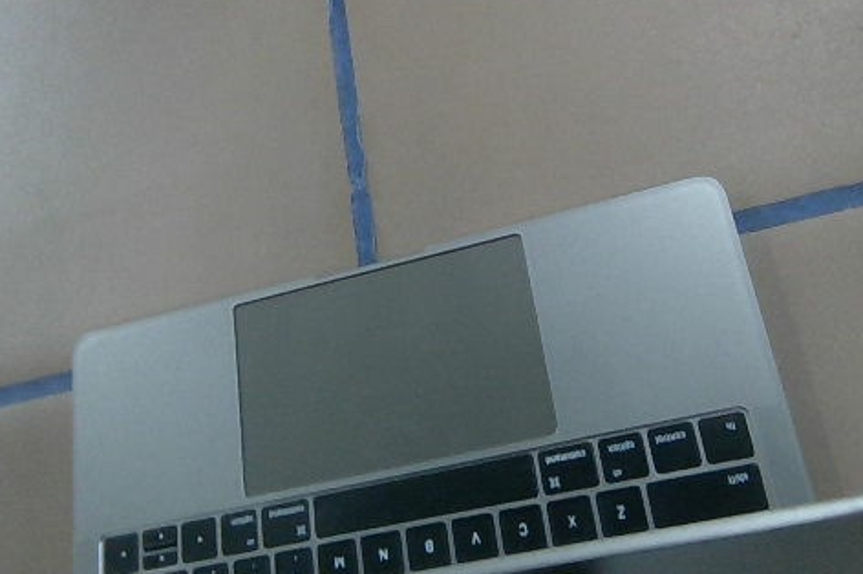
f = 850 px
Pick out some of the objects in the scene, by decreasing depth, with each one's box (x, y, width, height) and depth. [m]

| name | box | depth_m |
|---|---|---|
| black object | [221, 510, 37, 44] | 0.351 |
| black object | [261, 501, 50, 47] | 0.346 |
| black object | [406, 523, 46, 47] | 0.327 |
| black object | [314, 455, 224, 82] | 0.327 |
| black object | [452, 514, 47, 47] | 0.323 |
| black object | [539, 442, 59, 53] | 0.321 |
| black object | [499, 505, 48, 49] | 0.318 |
| black object | [598, 433, 51, 51] | 0.317 |
| black object | [549, 495, 49, 50] | 0.315 |
| black object | [647, 422, 53, 51] | 0.313 |
| black object | [596, 486, 53, 51] | 0.311 |
| black object | [698, 411, 55, 51] | 0.309 |
| black object | [647, 464, 121, 62] | 0.303 |

